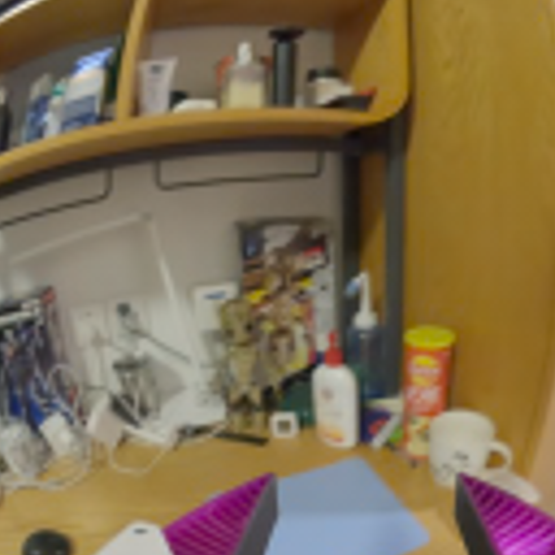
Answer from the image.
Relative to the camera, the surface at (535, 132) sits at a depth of 346 mm.
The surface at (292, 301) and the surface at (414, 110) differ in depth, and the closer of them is the surface at (414, 110).
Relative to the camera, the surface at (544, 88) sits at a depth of 316 mm.
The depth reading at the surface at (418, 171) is 588 mm.
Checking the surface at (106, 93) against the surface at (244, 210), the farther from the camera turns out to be the surface at (244, 210).
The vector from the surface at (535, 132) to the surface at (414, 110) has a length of 262 mm.
